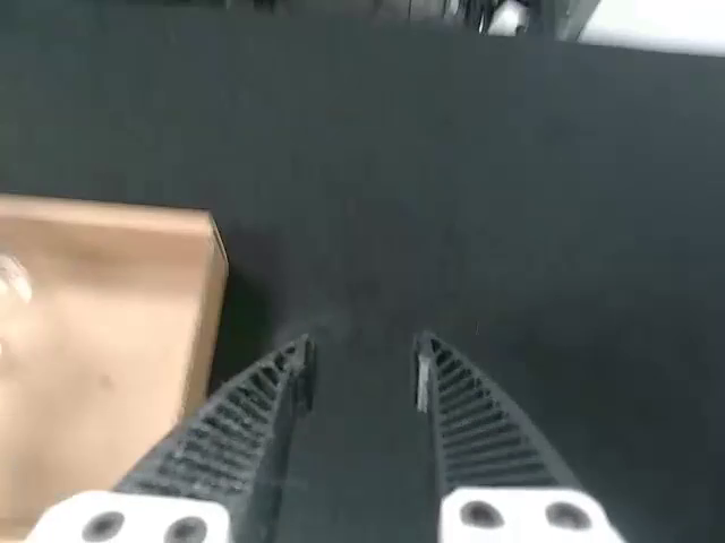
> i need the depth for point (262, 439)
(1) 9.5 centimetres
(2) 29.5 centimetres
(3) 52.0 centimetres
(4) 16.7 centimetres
1
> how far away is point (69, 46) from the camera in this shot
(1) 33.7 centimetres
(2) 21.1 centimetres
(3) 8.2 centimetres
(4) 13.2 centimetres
1
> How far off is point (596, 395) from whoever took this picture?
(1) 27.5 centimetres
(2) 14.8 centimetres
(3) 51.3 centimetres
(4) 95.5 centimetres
1
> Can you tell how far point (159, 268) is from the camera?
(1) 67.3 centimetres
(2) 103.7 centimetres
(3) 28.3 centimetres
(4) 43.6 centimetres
3
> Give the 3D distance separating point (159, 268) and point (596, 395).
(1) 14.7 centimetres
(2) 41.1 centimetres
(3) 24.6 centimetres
3
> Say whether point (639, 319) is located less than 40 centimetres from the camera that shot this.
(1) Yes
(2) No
1
